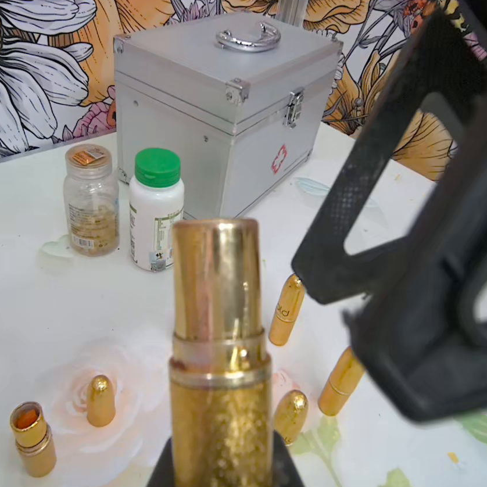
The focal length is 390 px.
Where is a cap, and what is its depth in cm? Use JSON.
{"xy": [156, 161], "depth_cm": 34.2}
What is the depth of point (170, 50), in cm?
39.0
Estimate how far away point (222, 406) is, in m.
0.066
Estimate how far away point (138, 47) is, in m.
0.388
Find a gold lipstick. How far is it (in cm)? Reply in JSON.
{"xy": [222, 362], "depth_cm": 6.6}
